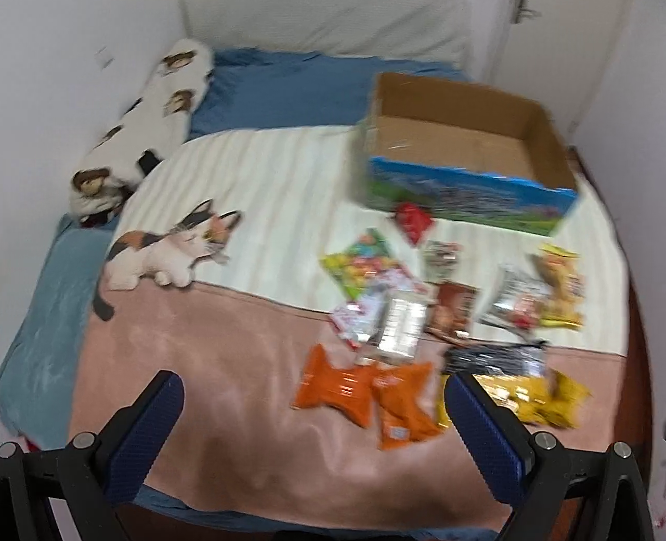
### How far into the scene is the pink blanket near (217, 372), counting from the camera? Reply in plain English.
It's about 14.4in away.

